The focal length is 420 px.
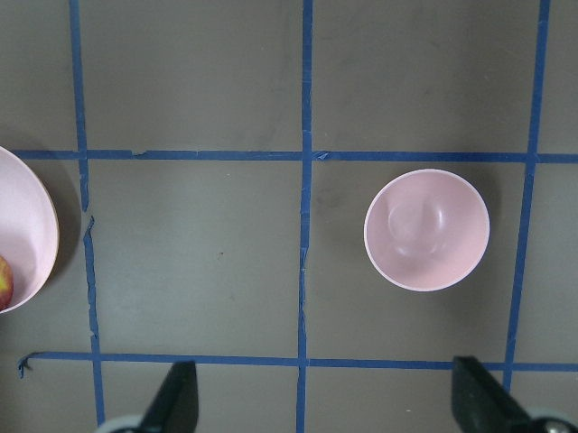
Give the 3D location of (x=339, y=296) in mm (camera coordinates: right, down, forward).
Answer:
(51, 95, 477)

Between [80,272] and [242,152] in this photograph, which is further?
[80,272]

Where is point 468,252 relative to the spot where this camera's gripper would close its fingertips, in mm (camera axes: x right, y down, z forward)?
(164, -21, 261)

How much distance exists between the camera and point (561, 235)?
0.46m

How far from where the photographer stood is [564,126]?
437 mm

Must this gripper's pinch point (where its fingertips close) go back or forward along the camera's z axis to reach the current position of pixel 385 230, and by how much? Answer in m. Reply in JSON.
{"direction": "forward", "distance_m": 0.293}

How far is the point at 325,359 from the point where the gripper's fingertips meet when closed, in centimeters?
34.9

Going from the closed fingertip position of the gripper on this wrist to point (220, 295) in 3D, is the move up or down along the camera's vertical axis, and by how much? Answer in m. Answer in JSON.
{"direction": "down", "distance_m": 0.034}

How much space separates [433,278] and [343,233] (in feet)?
0.34

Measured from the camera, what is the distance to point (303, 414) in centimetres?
50.3

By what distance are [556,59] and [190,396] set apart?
473mm

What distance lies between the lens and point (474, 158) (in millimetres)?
446

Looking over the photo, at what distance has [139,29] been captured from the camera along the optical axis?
1.419 ft

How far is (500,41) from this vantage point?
16.70 inches

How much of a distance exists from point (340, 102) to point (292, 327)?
0.851 ft

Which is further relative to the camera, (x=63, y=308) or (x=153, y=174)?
(x=63, y=308)

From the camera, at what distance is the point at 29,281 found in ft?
1.55

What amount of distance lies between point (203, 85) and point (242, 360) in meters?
0.32

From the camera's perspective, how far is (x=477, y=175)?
0.45m

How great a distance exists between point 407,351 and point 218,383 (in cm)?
22.8

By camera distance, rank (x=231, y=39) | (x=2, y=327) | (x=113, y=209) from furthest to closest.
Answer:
(x=2, y=327) → (x=113, y=209) → (x=231, y=39)

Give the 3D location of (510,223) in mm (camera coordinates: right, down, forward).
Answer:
(237, 11, 457)

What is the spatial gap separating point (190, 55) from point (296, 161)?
156 millimetres

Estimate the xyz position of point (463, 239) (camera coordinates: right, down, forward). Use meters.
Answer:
(0.174, 0.027, 0.428)

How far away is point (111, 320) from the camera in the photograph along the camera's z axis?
19.33 inches

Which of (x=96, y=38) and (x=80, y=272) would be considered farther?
(x=80, y=272)

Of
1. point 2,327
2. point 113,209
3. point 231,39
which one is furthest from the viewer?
point 2,327
